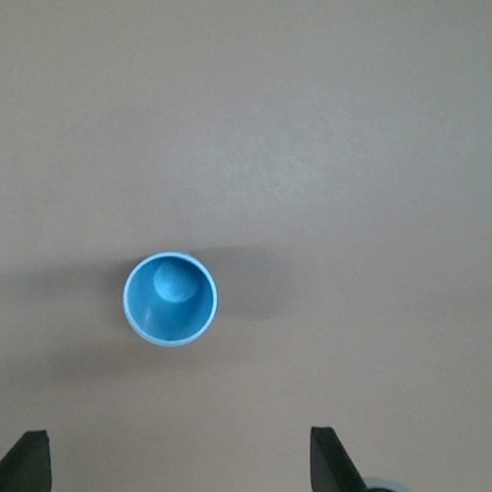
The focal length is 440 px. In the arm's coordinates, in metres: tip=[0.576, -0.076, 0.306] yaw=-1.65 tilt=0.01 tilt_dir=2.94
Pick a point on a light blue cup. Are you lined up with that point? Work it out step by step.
Light blue cup: pixel (169, 293)
Where the gripper would land: (196, 301)
Error right in the picture ≈ -0.028 m
Error up in the picture ≈ 0.004 m
Picture right, in the arm's axes = (cos(yaw), sin(yaw)) = (cos(-1.65), sin(-1.65)) = (-0.079, -0.997)
Picture up, in the arm's axes = (-sin(yaw), cos(yaw)) = (0.997, -0.079)
Move = error right * picture right + error up * picture up = -0.028 * (-0.079, -0.997) + 0.004 * (0.997, -0.079) = (0.006, 0.028) m
New position = tip + move = (0.576, -0.076) + (0.006, 0.028) = (0.582, -0.048) m
Length of the move = sqrt(0.006^2 + 0.028^2) = 0.029 m
Lined up (within 0.02 m)? 0.029 >= 0.02, so no
